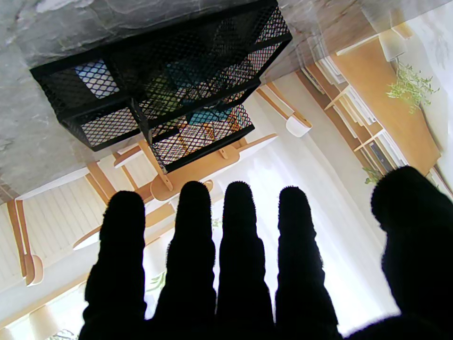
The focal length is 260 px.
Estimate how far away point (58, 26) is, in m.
0.150
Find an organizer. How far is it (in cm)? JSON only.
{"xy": [188, 109], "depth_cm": 19.9}
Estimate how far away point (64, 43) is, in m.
0.165
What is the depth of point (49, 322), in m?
0.407
